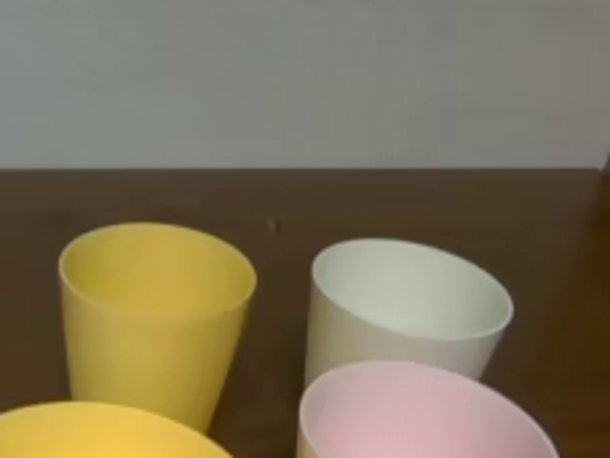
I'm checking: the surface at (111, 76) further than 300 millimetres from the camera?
yes
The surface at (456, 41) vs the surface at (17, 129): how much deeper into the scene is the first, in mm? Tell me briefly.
Roughly 98 millimetres farther from the camera.
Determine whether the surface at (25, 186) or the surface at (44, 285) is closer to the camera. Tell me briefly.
Looks like the surface at (44, 285).
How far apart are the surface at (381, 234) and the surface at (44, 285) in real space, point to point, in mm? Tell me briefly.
Around 239 millimetres.
